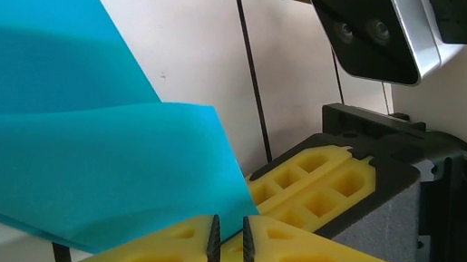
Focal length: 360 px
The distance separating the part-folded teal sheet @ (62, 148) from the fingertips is 0.047 m.
